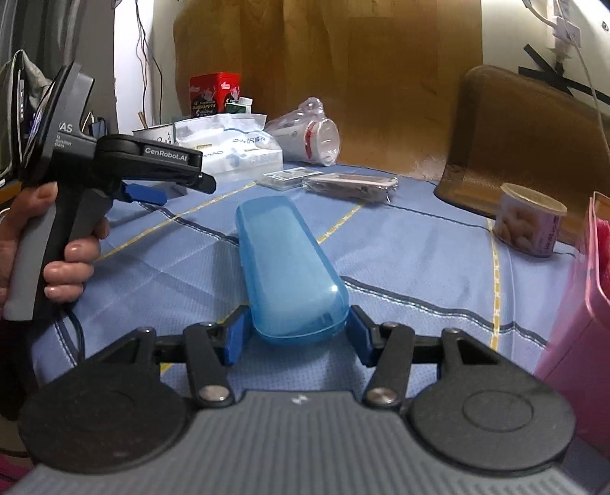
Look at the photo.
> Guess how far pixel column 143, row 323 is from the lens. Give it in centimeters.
about 16 centimeters
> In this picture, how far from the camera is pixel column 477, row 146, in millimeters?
about 401 millimeters
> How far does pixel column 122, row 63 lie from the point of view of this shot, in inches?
about 24 inches
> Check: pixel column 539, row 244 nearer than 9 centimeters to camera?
no
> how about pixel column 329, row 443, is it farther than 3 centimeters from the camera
yes
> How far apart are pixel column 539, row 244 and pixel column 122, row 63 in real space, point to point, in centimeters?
about 104 centimeters
